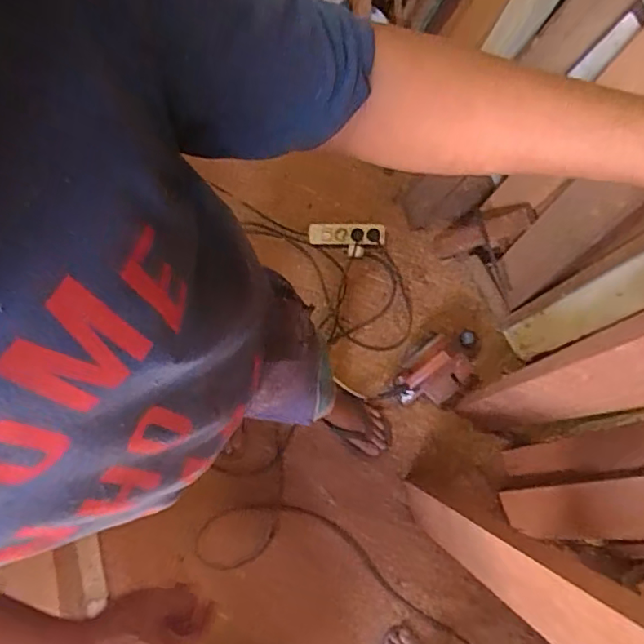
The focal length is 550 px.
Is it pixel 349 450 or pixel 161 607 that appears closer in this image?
pixel 161 607

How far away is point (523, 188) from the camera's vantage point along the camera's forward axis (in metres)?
1.302

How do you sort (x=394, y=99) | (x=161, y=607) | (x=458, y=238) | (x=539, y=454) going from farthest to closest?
(x=458, y=238) > (x=539, y=454) > (x=161, y=607) > (x=394, y=99)

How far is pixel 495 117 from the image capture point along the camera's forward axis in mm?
339

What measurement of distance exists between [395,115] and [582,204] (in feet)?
3.104

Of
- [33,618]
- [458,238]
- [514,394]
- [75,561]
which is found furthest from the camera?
[458,238]

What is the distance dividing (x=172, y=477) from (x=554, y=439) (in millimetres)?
1085

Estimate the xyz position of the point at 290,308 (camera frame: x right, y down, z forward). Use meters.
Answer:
(-0.040, -0.017, 0.679)

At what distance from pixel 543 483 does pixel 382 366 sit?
1.513 feet

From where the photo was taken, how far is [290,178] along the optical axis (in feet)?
5.217

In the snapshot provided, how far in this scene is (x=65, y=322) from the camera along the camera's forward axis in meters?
0.237

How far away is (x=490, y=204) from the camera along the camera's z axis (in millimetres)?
1400

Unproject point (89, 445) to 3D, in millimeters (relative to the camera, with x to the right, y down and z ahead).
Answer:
(-133, 70, 312)

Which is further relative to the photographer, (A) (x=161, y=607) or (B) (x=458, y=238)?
(B) (x=458, y=238)

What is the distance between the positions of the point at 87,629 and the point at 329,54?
1.702 ft

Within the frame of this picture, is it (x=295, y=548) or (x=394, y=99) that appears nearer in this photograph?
(x=394, y=99)

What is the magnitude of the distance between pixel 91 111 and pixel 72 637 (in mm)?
468

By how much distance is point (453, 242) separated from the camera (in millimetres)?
1487

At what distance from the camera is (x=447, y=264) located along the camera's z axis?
1.522 metres

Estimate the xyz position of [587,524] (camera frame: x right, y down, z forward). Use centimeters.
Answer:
(52.1, 39.6, 110.1)

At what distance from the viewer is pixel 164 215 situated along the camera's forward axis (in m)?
0.280

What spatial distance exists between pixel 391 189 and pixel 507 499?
86.3 centimetres

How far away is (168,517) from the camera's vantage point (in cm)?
134.0
